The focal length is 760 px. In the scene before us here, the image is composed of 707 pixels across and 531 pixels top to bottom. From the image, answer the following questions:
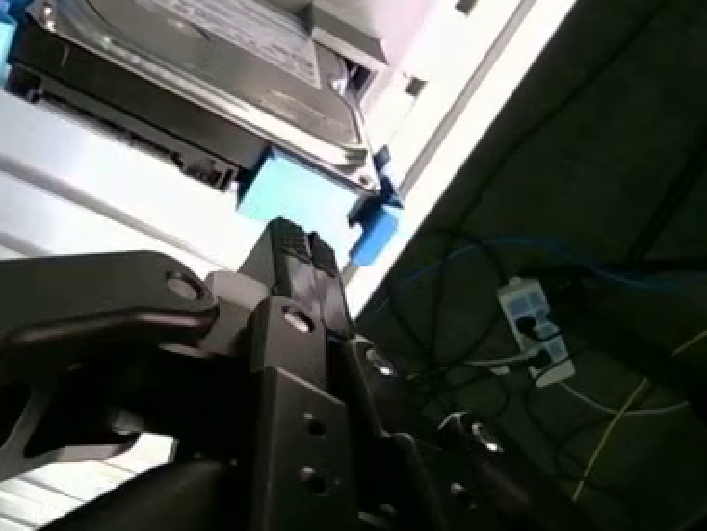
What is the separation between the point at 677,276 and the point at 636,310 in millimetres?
89

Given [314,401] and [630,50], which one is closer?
[314,401]

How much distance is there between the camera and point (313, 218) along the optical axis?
0.671 feet

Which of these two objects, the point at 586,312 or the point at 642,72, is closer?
the point at 642,72

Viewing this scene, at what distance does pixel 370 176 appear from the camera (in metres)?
0.21

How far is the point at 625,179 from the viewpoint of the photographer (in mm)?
1320

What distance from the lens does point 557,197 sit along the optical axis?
1.33 m

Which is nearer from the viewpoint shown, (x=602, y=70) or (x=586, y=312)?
(x=602, y=70)

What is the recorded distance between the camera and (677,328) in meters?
1.48

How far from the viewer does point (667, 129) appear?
1.28m

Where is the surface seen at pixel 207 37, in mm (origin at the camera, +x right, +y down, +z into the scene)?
(-43, -66, 222)

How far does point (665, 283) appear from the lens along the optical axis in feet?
4.69

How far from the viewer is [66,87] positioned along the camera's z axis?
18.5cm

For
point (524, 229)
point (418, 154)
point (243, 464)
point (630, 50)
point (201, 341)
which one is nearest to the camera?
point (243, 464)

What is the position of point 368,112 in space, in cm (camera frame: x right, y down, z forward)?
(0.6, -6.9, 35.8)

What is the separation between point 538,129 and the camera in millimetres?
1268

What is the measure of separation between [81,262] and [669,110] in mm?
1296

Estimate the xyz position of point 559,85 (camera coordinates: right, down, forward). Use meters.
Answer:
(0.308, -0.272, 1.235)

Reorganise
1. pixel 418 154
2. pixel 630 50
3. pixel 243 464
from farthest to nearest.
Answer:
1. pixel 630 50
2. pixel 418 154
3. pixel 243 464

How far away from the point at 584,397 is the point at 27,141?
1.37 meters

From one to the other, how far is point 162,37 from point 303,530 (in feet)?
0.53

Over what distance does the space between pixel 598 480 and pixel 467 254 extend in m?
0.63

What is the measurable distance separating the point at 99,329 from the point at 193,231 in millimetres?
289
